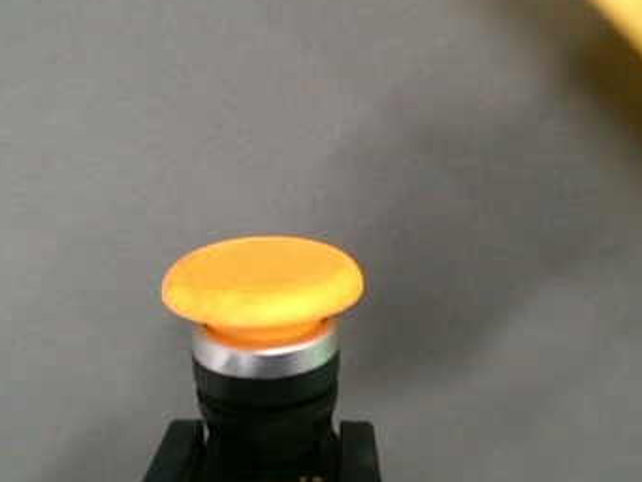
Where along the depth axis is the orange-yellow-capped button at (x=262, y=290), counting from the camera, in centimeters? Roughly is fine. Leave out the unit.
13

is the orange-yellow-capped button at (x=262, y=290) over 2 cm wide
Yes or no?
Yes.

